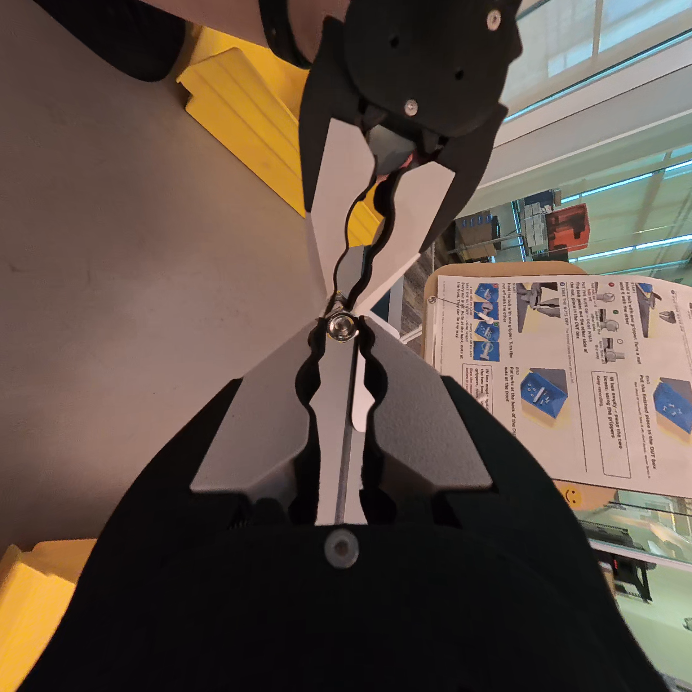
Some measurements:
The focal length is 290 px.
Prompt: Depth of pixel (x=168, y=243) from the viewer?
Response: That's 0.276 meters.

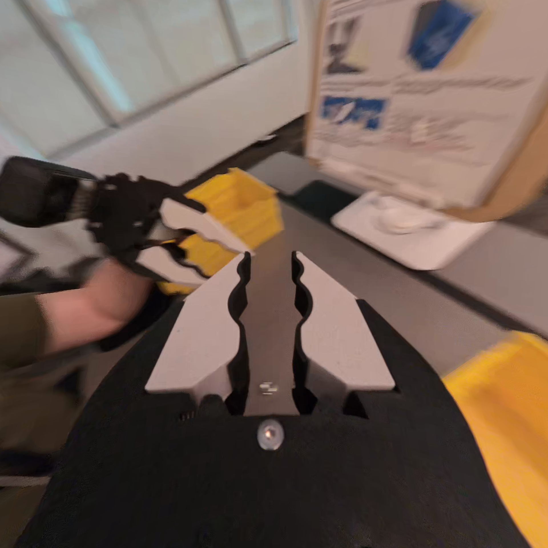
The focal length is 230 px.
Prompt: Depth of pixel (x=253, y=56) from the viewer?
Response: That's 2.539 meters.

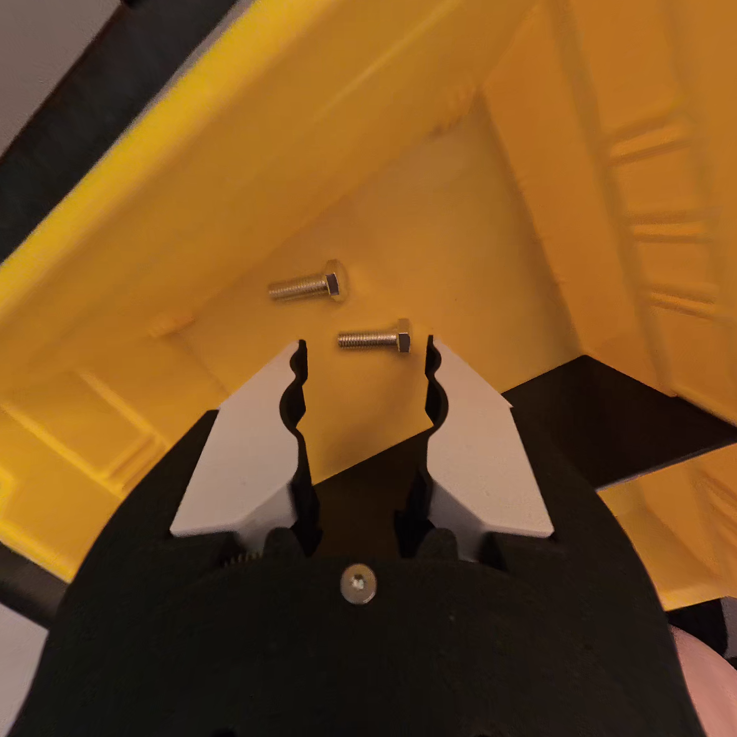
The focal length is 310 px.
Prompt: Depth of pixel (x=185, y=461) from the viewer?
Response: That's 0.076 meters.

